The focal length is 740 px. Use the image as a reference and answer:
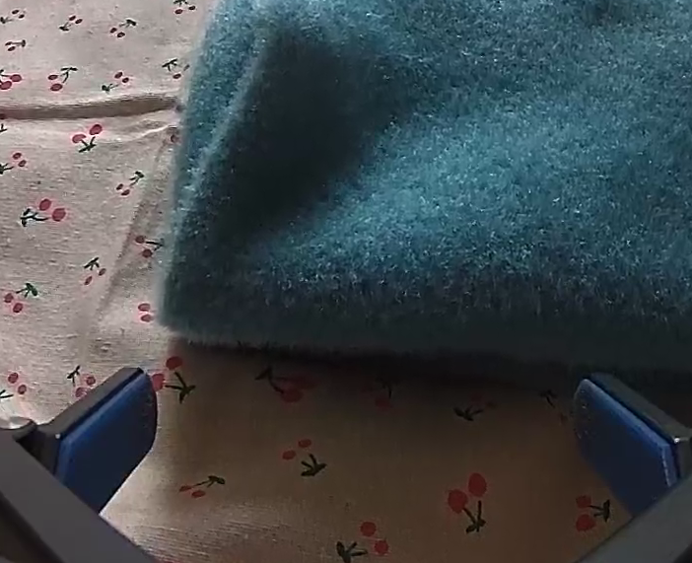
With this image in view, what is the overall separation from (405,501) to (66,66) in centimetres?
24.9

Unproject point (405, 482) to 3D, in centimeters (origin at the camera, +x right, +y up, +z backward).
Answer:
(1.7, -5.9, -21.1)

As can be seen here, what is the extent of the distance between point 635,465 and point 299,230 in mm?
113

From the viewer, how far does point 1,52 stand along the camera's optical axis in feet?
1.072

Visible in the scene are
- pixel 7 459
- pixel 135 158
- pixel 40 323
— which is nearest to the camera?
pixel 7 459

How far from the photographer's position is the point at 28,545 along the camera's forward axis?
0.241ft

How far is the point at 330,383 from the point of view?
0.226m

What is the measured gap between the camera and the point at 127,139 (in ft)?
0.954

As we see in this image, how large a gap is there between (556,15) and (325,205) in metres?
0.116

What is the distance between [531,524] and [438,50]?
0.516 feet

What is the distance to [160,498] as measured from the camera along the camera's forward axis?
0.205 metres

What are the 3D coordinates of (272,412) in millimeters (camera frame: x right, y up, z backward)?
(-22, -40, -220)

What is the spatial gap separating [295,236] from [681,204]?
116 millimetres

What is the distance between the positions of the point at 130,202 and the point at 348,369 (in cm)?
10.9

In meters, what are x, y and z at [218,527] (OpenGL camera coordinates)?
(-0.036, -0.071, -0.201)

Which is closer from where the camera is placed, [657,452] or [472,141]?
[657,452]

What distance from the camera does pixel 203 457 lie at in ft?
0.697

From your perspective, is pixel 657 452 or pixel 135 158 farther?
pixel 135 158

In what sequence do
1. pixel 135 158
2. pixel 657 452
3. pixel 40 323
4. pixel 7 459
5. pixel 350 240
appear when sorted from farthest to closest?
1. pixel 135 158
2. pixel 40 323
3. pixel 350 240
4. pixel 657 452
5. pixel 7 459

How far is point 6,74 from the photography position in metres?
0.316

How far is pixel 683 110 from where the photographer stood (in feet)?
0.722

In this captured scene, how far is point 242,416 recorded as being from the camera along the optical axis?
0.719 feet

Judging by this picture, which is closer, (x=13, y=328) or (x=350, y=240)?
(x=350, y=240)
